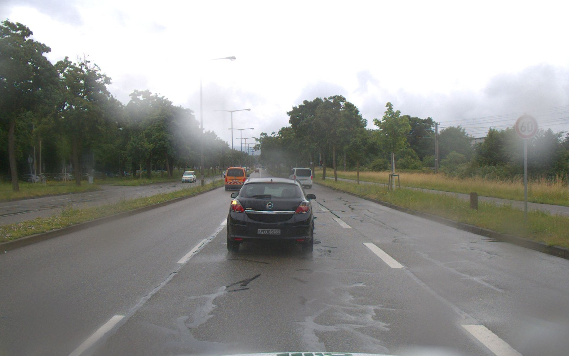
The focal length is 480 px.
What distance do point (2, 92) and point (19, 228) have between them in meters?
28.7

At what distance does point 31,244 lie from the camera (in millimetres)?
9591

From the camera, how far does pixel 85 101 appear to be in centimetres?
4377

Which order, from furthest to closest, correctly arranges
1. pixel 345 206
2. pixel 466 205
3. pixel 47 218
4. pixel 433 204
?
pixel 345 206
pixel 433 204
pixel 466 205
pixel 47 218

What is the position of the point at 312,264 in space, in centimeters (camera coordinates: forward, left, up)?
(825, -41, -147)

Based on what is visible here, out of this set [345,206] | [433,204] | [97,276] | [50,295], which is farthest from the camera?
[345,206]

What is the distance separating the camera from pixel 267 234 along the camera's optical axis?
27.4ft

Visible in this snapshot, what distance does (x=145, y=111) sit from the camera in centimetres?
7973

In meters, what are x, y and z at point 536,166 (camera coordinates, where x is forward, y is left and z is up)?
(42.14, -21.77, 0.70)

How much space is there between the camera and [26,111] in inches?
1387

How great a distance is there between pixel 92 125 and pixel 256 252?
43214 millimetres

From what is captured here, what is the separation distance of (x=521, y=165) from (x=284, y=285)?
40435 mm

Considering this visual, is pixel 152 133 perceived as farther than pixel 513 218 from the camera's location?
Yes

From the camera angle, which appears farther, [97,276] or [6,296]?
[97,276]

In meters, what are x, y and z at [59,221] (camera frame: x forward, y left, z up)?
(12.10, 5.81, -1.11)

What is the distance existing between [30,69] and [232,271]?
29.7 meters

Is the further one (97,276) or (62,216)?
(62,216)

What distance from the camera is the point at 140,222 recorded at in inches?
565

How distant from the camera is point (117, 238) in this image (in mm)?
10928

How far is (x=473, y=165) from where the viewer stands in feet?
160

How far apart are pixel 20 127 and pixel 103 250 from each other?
1341 inches

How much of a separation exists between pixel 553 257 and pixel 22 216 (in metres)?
11.9

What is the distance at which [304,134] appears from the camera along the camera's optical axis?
212ft
